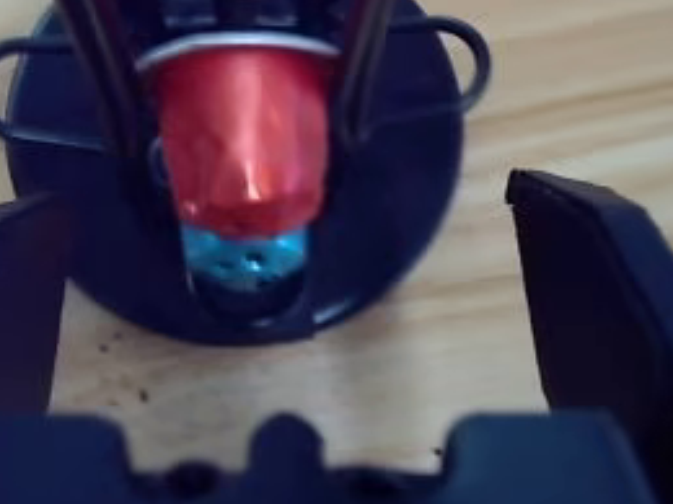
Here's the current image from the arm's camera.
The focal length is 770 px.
The red capsule at (239, 133) is roughly 1.1 in across.
By my estimate, the red capsule at (239, 133) is 4.7 in from the camera.
